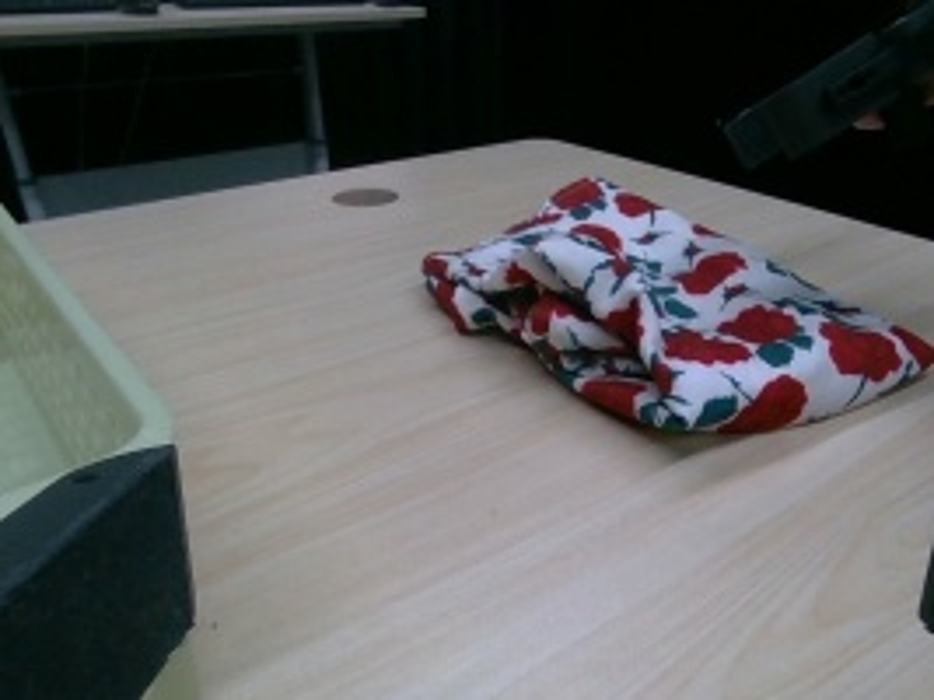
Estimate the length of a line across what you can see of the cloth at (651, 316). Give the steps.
True span ≈ 20.1 cm
Endpoints: (485, 241), (855, 408)
Span in the image = √((855 - 485)² + (408 - 241)²) = 406 px
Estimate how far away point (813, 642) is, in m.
0.21
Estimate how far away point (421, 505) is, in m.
0.26
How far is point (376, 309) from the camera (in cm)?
39.8
